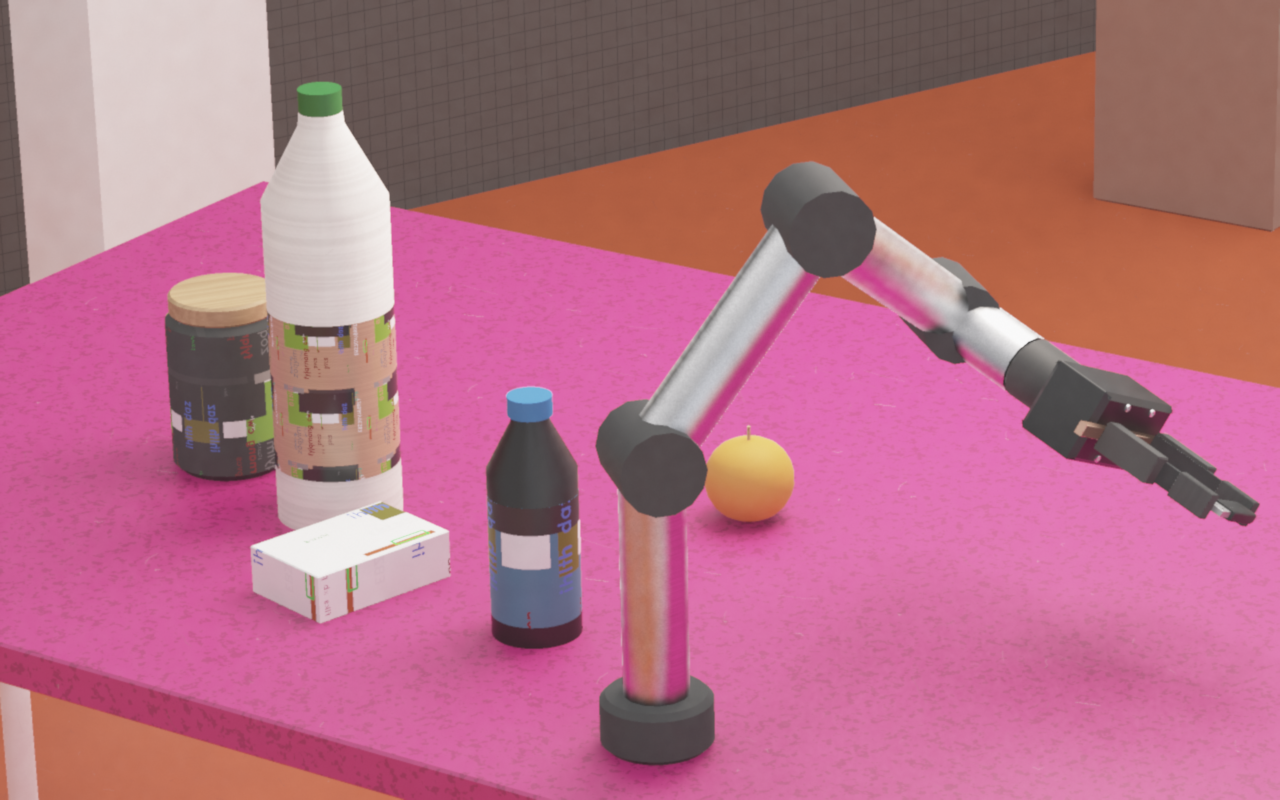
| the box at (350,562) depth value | 2.96 metres. |
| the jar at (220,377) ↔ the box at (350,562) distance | 0.25 metres. |
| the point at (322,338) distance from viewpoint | 3.03 metres. |
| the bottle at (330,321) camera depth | 3.03 metres. |
